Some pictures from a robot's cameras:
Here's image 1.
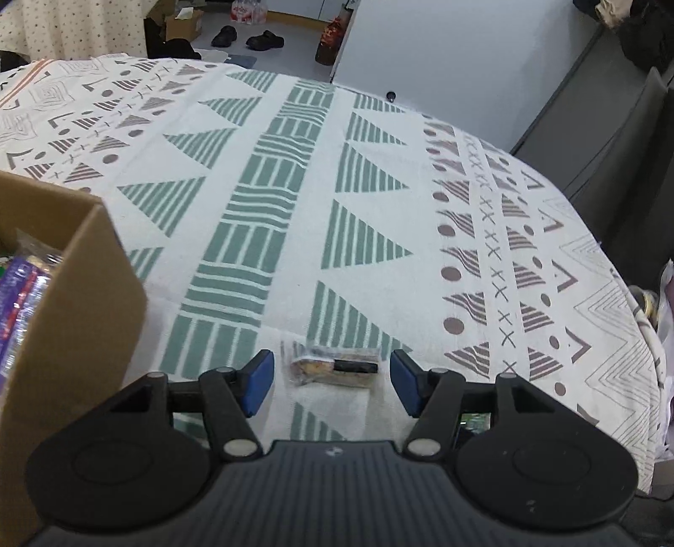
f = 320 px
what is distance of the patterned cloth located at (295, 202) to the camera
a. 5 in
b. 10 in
b.
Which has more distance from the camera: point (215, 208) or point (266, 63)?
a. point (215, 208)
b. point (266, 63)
b.
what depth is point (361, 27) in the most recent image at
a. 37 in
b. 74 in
a.
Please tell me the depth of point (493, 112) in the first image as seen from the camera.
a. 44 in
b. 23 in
a.
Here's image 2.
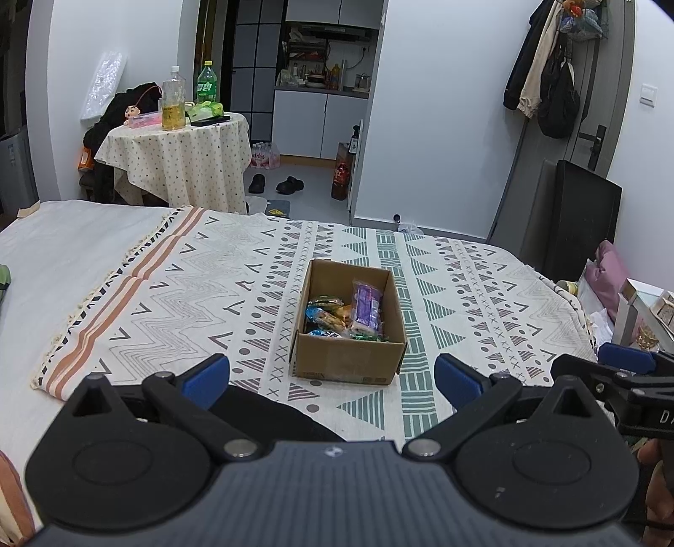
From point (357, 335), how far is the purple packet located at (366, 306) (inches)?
2 in
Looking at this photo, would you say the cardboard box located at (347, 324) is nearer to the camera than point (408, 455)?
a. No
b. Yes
a.
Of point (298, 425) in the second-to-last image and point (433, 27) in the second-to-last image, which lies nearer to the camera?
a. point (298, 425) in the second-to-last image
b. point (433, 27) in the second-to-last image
a.
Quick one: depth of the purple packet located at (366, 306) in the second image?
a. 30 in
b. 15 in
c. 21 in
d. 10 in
c.
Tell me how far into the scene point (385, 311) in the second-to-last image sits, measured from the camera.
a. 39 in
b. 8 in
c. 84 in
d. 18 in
b.
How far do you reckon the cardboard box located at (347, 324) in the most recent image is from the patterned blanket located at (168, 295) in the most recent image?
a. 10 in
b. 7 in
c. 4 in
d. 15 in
d.
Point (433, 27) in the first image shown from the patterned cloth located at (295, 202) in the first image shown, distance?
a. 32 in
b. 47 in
b.
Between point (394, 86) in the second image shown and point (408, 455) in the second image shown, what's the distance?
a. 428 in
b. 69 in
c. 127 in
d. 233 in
b.
